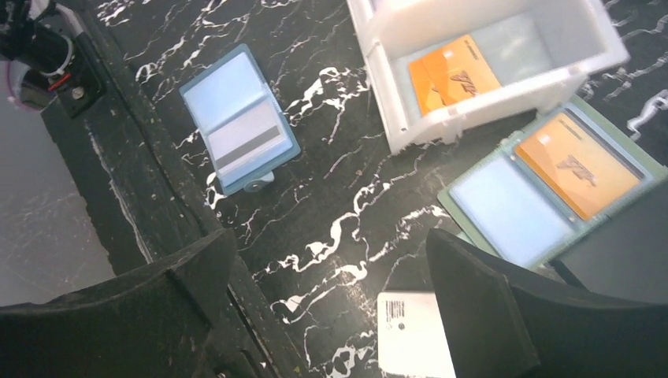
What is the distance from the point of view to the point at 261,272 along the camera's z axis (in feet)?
1.224

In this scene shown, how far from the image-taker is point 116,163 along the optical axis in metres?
0.460

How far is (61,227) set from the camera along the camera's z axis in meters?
0.465

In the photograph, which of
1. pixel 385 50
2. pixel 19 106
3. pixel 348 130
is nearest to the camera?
pixel 385 50

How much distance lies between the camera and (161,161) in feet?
1.445

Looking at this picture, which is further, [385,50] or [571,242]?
[385,50]

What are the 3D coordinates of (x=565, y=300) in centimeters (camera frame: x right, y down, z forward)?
(4.6, 2.1, 6.7)

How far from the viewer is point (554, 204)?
300 mm

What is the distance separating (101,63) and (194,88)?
0.666 feet

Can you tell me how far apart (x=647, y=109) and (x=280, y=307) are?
39.1 cm

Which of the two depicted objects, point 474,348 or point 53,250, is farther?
point 53,250

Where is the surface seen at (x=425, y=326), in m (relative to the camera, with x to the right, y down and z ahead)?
(0.080, 0.117, 0.298)

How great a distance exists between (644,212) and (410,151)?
0.196 meters

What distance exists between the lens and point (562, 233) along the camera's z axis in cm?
29.4

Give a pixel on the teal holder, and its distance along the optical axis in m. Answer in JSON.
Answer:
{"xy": [543, 177], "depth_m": 0.305}

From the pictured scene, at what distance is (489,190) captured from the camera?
317 mm

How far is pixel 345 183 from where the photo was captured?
1.194 ft

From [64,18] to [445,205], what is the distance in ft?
2.122
